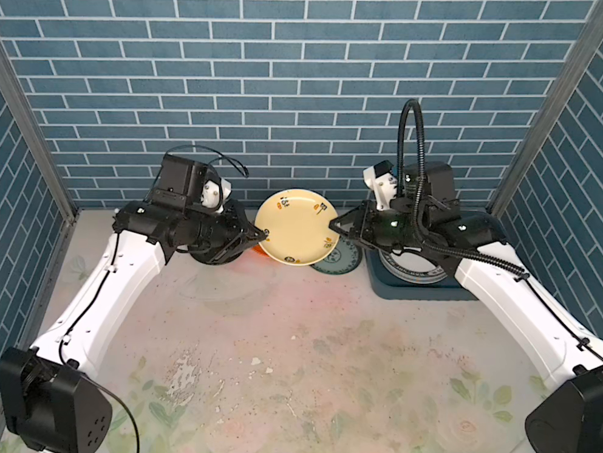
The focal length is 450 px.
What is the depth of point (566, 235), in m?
0.989
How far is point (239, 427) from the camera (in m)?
0.867
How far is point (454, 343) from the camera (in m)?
0.990
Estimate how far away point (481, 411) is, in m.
0.894
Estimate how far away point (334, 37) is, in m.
0.916
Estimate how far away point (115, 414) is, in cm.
88.3
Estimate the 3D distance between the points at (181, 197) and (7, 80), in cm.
63.1
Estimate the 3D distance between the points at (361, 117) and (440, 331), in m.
0.527
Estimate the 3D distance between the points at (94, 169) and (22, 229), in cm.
23.9
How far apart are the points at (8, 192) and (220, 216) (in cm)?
58.6
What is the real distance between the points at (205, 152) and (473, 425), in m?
0.856
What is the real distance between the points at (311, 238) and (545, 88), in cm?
67.9
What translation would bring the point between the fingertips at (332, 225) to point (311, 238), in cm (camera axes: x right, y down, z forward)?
-3.7, 2.4, 0.0
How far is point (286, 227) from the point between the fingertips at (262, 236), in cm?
4.7
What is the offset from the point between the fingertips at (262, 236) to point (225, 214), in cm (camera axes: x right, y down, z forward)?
-5.8, -3.2, -7.7
